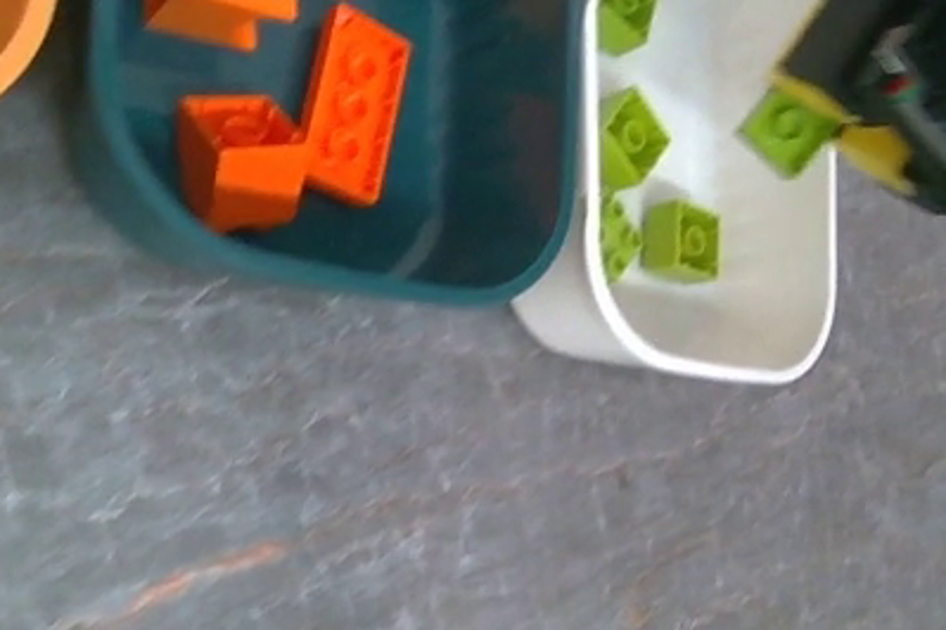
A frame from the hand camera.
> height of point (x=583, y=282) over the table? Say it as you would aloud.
sixty-two millimetres
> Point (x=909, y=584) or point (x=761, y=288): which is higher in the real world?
point (x=761, y=288)
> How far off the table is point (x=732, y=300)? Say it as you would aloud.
twenty-one millimetres
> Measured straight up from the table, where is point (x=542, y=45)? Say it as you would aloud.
fifty-four millimetres
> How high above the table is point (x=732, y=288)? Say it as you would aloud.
twenty millimetres
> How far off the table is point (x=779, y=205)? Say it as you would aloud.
forty-two millimetres
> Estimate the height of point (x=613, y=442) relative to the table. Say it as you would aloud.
zero millimetres
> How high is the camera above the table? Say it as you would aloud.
two hundred ninety-two millimetres
